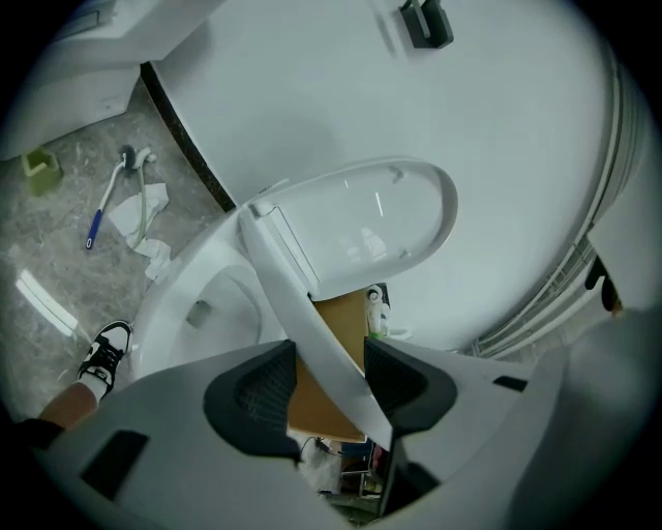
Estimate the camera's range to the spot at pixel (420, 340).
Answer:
It's about 201.9 centimetres away.
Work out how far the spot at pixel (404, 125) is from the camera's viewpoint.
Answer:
Roughly 40.6 centimetres from the viewpoint.
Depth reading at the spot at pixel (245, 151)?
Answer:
The camera is 51.3 centimetres from the spot at pixel (245, 151).
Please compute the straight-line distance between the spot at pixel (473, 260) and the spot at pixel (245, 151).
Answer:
138.3 centimetres or so.
